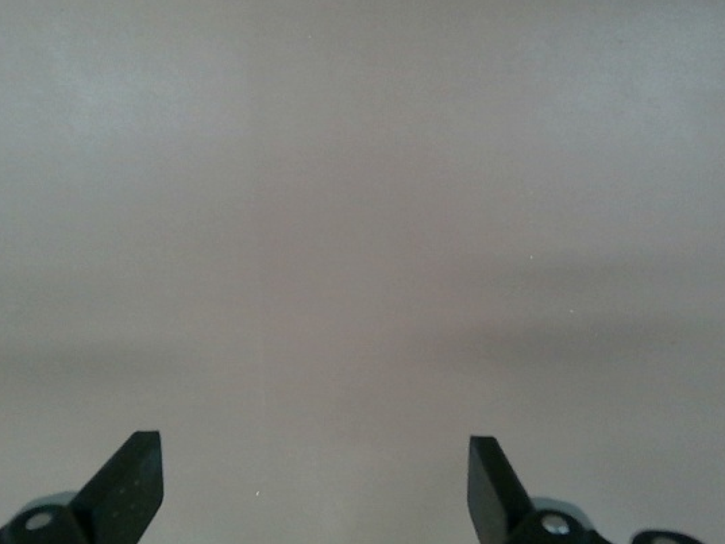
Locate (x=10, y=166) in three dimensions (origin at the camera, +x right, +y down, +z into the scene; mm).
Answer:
(-375, -112, 542)

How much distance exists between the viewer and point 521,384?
60.6 cm

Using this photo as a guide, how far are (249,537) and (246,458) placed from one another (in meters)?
0.108

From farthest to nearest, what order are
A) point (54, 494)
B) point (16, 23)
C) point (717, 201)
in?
point (54, 494) → point (717, 201) → point (16, 23)

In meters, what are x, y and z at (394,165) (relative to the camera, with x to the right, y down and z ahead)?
(0.034, -0.113, 0.551)

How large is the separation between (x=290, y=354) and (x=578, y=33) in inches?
18.00

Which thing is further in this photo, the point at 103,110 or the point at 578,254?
the point at 578,254

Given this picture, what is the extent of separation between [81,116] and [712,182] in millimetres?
674

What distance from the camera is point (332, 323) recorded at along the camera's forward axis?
58.6 centimetres

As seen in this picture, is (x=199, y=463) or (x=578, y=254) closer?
(x=578, y=254)

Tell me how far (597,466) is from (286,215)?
0.470m

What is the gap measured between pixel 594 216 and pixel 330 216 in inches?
11.28

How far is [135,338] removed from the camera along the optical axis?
23.05 inches

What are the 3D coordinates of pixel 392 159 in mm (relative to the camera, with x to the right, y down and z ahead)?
(31, -118, 549)

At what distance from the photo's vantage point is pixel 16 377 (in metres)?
0.593

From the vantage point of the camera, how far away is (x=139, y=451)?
0.137 m

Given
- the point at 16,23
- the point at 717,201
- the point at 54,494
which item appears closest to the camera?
the point at 16,23

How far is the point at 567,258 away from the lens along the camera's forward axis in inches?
22.66

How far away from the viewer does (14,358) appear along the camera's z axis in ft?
1.929

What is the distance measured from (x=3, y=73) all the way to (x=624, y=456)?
0.810 meters

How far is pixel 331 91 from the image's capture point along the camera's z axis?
0.533m

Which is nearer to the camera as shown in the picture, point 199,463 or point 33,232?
point 33,232

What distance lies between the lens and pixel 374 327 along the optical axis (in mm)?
588
